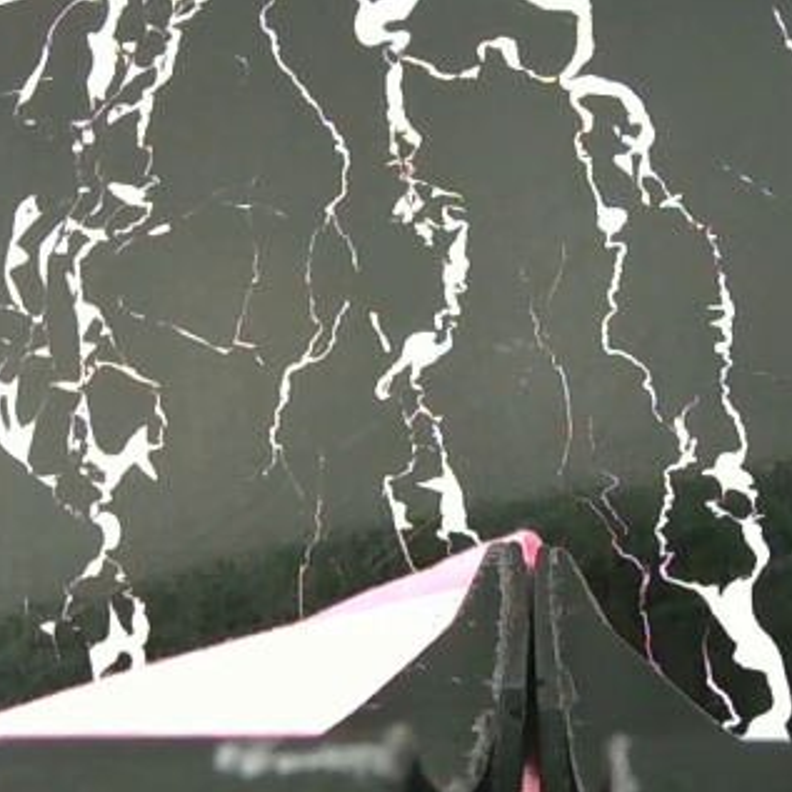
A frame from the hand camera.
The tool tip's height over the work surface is 74 mm.
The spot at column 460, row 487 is 0 mm above the work surface.
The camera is 220 mm above the work surface.
